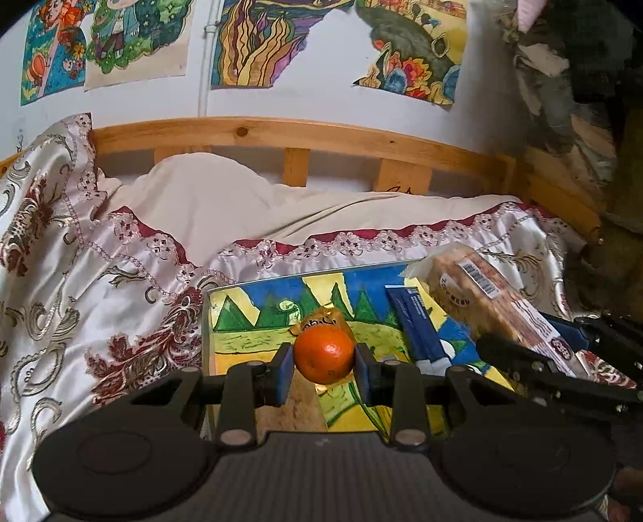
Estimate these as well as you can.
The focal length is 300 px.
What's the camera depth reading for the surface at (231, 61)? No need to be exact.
0.44 m.
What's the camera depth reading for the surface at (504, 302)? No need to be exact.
0.15 m.
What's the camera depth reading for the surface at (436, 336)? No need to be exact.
0.31 m.
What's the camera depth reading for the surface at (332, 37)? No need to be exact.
0.44 m.
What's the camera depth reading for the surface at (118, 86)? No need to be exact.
0.41 m.
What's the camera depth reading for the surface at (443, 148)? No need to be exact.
0.54 m.
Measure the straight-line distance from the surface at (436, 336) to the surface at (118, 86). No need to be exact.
0.72 m.
